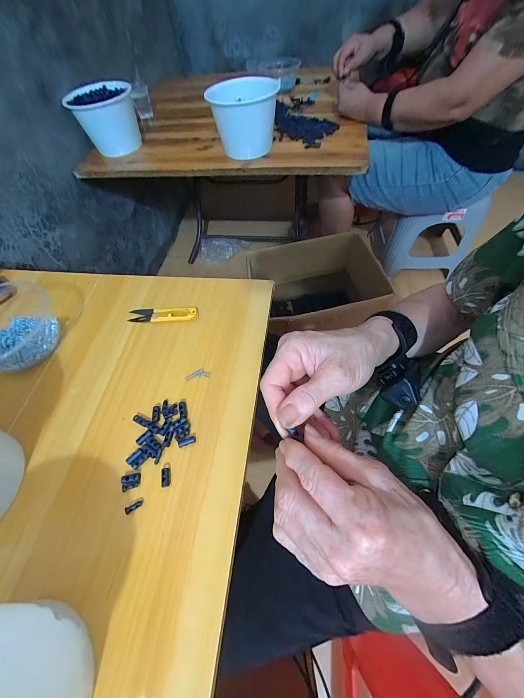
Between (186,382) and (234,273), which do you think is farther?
(234,273)

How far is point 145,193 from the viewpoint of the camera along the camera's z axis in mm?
1128

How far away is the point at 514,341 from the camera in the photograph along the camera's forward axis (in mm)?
191

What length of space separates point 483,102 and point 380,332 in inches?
26.87

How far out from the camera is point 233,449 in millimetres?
300

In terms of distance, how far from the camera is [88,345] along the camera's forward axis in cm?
40.8

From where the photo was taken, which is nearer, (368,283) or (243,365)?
(243,365)

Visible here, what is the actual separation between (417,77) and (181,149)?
2.213 feet

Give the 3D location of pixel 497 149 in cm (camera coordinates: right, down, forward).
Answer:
(57.8, -48.9, 65.4)

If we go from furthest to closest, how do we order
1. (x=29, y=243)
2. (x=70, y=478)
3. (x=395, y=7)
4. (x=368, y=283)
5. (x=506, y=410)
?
1. (x=395, y=7)
2. (x=368, y=283)
3. (x=29, y=243)
4. (x=70, y=478)
5. (x=506, y=410)

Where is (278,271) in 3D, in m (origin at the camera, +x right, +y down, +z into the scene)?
(0.056, -0.260, 0.891)

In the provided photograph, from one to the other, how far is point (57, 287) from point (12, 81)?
500mm

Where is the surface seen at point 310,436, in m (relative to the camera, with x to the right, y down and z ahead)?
(0.038, 0.067, 0.205)

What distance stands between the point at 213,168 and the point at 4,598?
799 mm

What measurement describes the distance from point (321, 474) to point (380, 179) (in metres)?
0.88

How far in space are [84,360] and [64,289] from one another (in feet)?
0.49

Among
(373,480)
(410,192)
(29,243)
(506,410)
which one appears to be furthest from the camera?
(410,192)

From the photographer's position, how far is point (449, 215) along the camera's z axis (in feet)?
2.74

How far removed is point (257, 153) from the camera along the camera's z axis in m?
0.85

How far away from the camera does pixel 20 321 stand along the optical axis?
1.327 feet

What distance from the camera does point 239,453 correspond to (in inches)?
11.76

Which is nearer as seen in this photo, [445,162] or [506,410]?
[506,410]

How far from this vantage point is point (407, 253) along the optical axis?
963 millimetres
